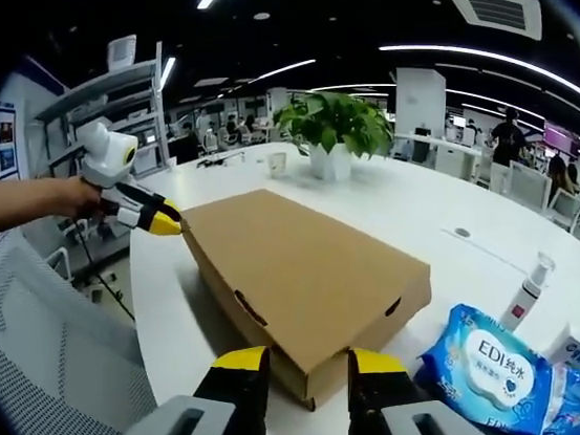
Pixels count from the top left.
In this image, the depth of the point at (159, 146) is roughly 188.8 cm.
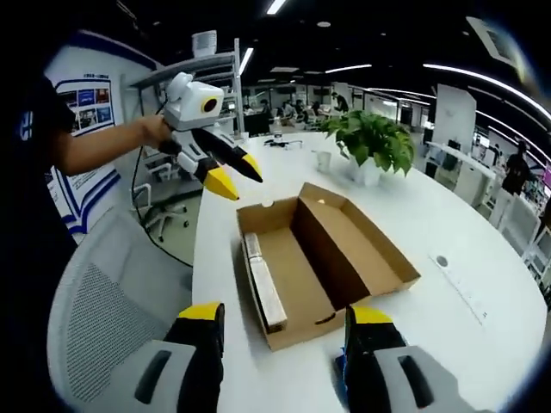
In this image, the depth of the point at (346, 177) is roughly 73.8 cm.
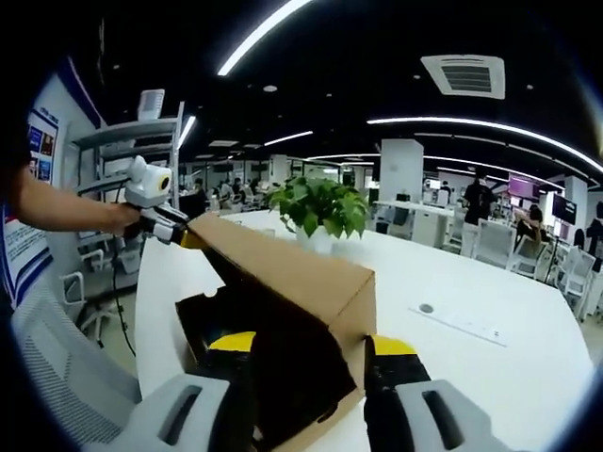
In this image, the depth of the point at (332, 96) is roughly 287.9 cm.
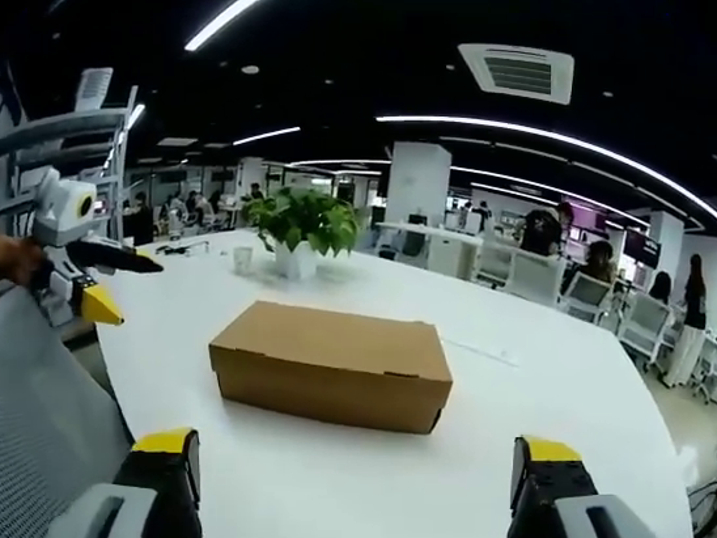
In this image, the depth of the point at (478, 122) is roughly 353.6 cm.
